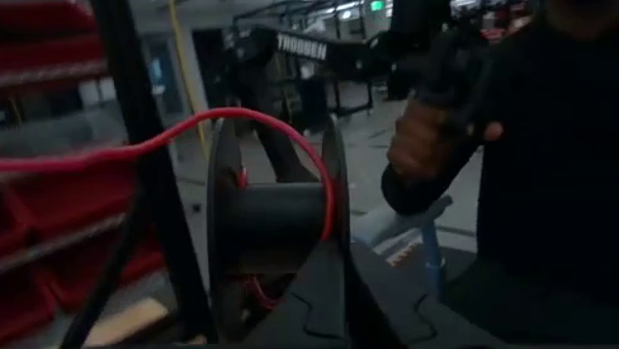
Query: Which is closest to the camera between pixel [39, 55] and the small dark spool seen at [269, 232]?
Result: The small dark spool seen at [269, 232].
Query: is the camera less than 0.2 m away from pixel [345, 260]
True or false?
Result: True.
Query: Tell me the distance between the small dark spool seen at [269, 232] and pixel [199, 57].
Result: 516.0 cm.
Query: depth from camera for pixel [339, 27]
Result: 522.7 cm.
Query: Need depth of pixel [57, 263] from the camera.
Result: 177.7 cm.
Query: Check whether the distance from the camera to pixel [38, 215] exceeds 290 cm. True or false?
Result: False.
